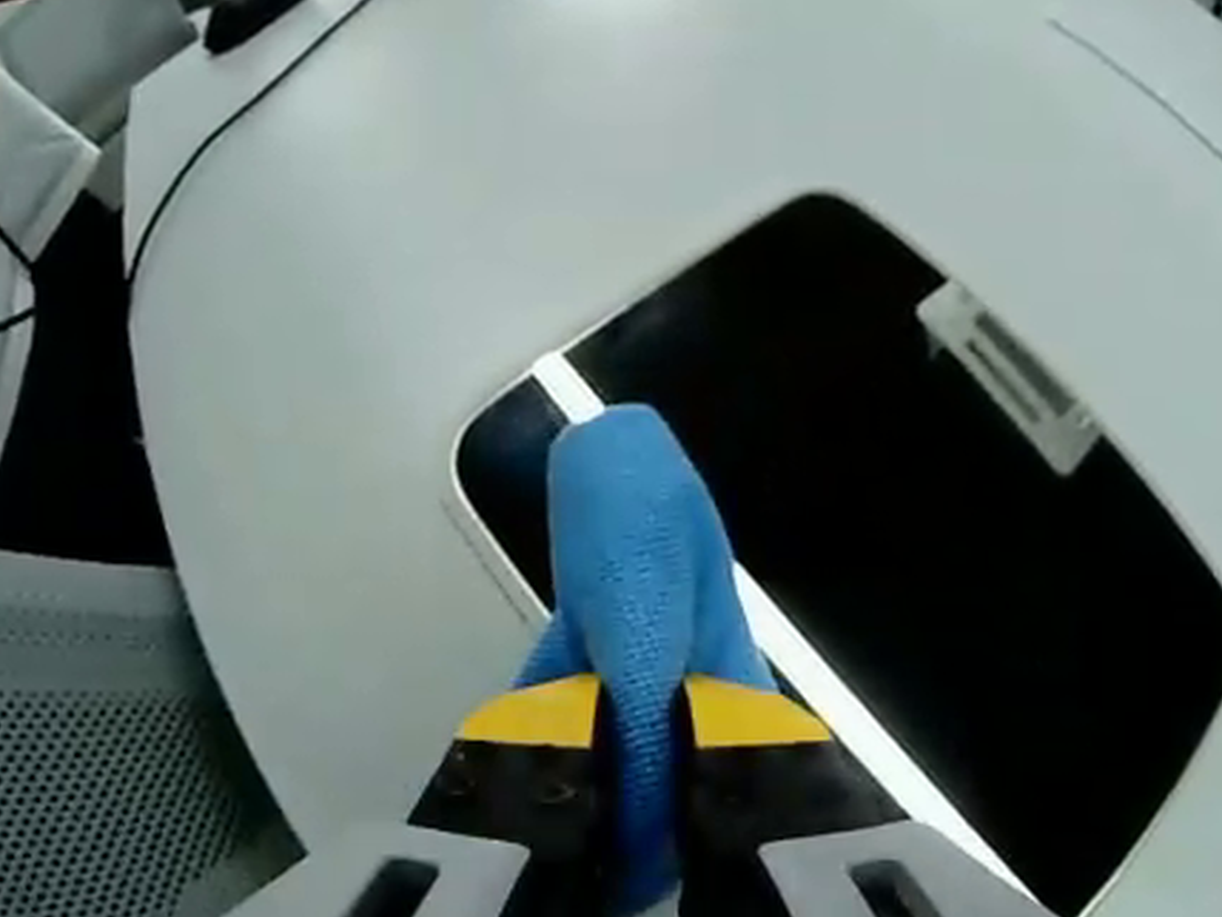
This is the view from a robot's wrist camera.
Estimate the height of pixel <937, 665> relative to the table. Its height is 0.0 cm.
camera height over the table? It's 14.9 cm up.
